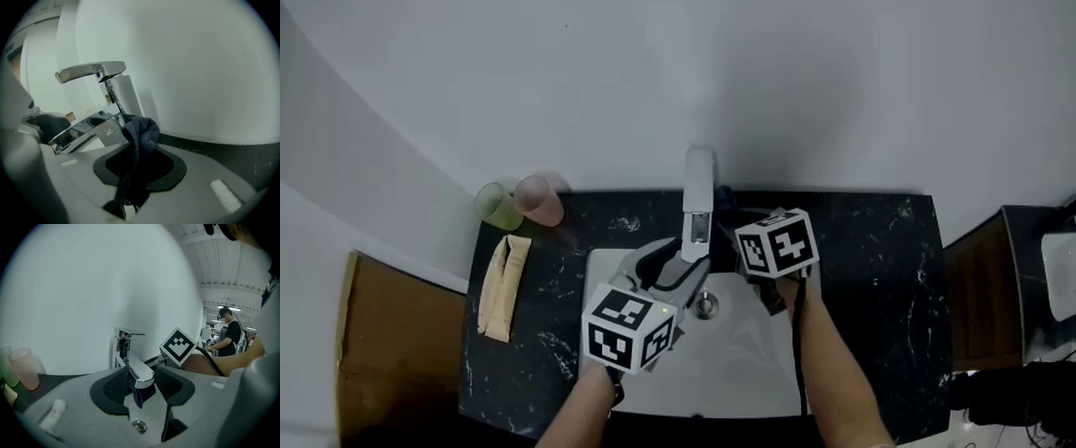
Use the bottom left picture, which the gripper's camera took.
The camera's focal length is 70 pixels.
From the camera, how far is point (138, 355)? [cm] Depth: 32.4 centimeters.
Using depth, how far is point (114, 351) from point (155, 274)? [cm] Straight line: 42.4 centimeters.
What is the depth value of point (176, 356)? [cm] Its depth is about 12.7 centimeters.
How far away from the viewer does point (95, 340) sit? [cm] It's roughly 18.9 centimeters from the lens.
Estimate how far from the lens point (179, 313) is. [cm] It's roughly 54.5 centimeters from the lens.
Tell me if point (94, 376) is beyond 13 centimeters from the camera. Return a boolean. false
